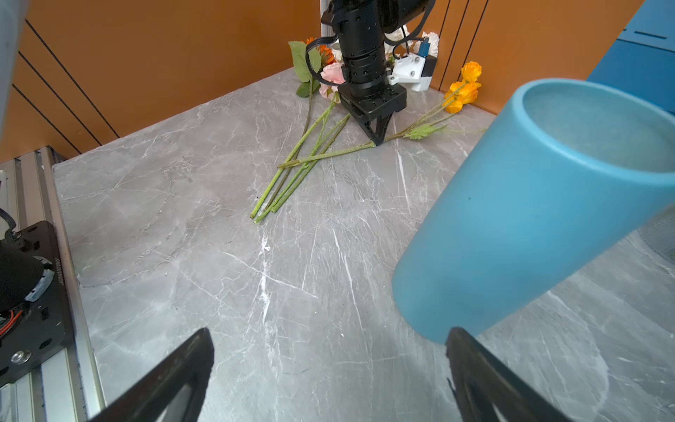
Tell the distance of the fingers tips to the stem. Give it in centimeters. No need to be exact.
Estimated at 36 centimeters.
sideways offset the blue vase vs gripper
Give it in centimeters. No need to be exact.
Roughly 9 centimeters to the right for the blue vase.
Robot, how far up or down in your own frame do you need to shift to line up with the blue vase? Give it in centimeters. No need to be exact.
Nudge it 3 centimeters up.
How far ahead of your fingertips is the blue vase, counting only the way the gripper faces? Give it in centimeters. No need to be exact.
About 3 centimeters along the axis.
